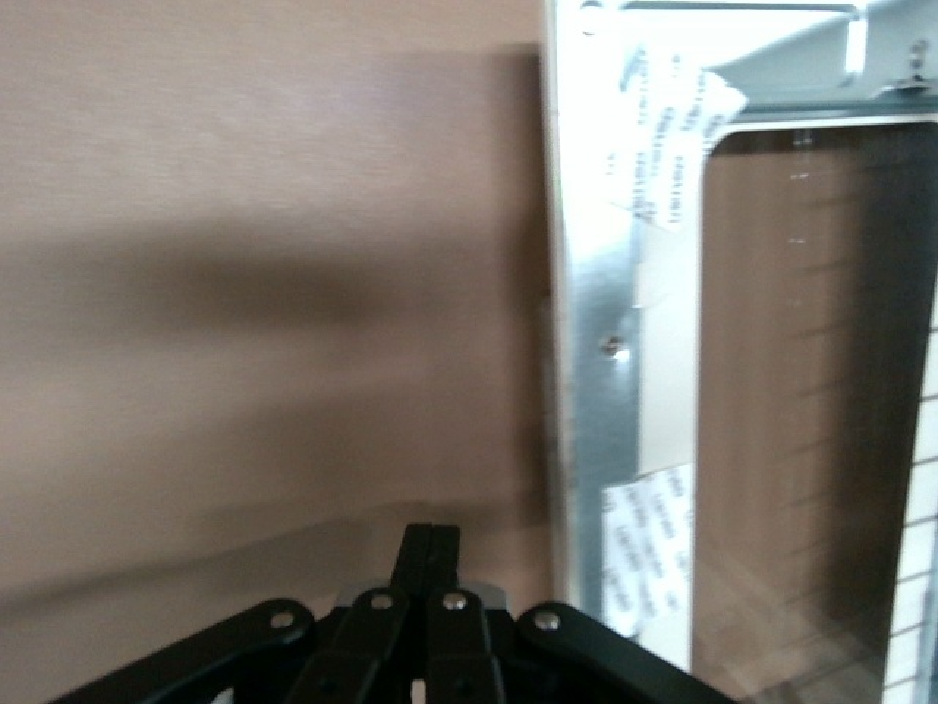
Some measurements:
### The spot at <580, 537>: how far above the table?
about 3.6 cm

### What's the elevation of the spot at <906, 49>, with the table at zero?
about 3.9 cm

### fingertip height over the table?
about 2.3 cm

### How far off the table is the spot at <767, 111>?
about 3.7 cm

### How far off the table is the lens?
about 15.9 cm

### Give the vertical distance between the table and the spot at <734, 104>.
about 3.8 cm

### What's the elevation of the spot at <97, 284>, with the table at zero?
about 0.0 cm

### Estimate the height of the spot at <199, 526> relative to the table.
about 0.0 cm

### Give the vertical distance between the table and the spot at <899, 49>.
about 3.9 cm

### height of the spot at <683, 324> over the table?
about 3.6 cm

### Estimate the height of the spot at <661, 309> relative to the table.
about 3.7 cm

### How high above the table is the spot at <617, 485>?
about 3.6 cm

